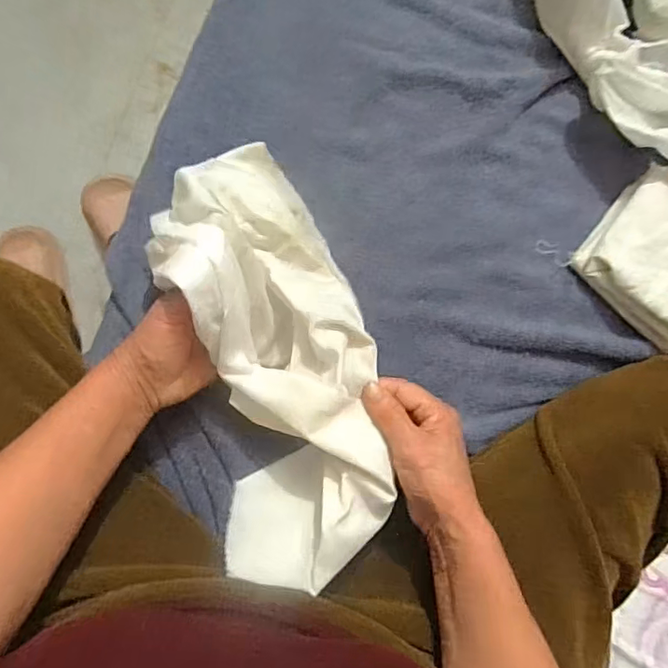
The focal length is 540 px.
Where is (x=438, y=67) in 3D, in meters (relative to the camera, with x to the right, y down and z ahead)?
(0.101, -0.259, 0.529)

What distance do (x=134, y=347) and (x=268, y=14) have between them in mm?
342

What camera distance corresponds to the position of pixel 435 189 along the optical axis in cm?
52.1

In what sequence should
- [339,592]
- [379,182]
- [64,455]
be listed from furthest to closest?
[379,182], [339,592], [64,455]

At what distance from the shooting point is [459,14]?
0.539 meters

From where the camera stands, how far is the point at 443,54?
1.744 ft

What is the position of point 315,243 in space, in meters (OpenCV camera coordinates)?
(-0.016, -0.082, 0.487)

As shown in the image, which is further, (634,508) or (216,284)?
(634,508)

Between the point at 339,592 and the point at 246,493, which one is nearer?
the point at 339,592

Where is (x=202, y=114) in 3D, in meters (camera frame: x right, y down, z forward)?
(-0.124, -0.207, 0.512)

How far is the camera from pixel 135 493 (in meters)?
0.446

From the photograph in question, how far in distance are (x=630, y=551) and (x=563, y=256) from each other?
0.272m

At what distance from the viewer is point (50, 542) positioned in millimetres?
341

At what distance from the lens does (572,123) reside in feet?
1.822

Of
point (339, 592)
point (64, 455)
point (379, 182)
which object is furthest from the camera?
point (379, 182)

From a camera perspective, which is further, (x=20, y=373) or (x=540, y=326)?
(x=540, y=326)

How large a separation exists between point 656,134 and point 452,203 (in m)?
0.191

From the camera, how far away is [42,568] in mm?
337

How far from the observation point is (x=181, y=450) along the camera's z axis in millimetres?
466

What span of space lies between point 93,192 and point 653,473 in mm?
924

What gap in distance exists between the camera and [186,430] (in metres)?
0.465

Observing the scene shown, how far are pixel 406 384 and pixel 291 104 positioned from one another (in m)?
0.285

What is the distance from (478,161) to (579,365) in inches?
8.77
